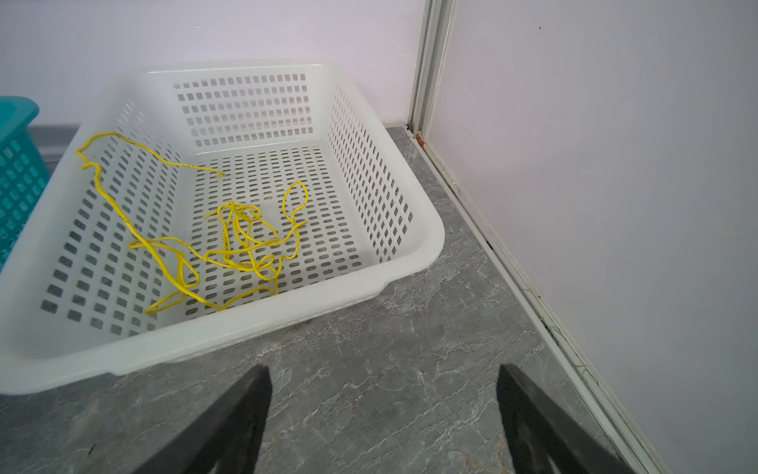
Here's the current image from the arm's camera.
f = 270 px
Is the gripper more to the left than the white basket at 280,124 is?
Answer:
Nope
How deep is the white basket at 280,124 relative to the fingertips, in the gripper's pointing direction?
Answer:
Roughly 36 cm
